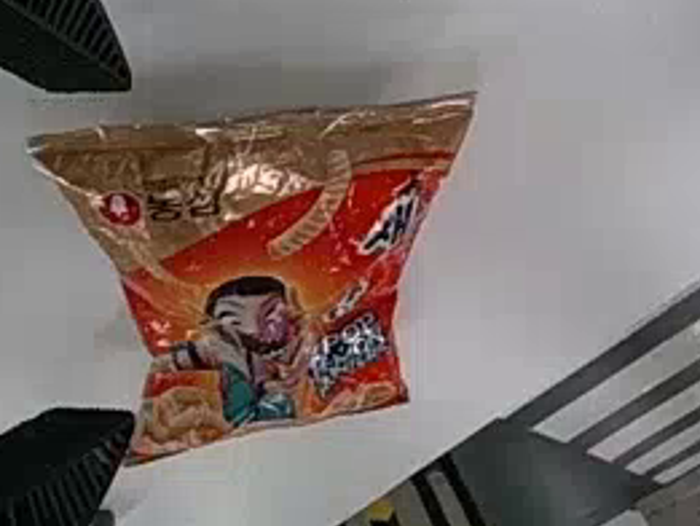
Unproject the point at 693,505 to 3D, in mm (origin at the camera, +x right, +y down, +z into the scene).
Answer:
(3376, 2390, 5787)

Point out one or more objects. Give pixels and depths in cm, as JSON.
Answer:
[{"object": "bag", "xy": [264, 331], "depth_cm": 26.1}]

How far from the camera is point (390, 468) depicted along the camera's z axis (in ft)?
2.010

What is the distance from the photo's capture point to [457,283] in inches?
16.31

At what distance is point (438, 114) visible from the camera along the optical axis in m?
0.243

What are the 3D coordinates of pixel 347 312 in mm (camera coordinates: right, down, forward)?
(-1, 25, 295)

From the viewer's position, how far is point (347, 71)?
0.258 m

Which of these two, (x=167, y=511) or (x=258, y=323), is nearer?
(x=258, y=323)

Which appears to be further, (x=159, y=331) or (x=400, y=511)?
(x=400, y=511)

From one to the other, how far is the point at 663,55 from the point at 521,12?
0.108 metres

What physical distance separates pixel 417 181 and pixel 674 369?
3.426 meters

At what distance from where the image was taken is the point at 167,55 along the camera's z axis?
8.87 inches

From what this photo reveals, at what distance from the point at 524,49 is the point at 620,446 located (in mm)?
4277

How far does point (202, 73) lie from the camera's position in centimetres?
23.7

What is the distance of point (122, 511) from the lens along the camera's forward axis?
47.6 centimetres

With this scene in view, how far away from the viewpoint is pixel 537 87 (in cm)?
30.5

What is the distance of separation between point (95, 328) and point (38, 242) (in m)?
0.069

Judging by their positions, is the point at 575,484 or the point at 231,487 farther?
the point at 575,484
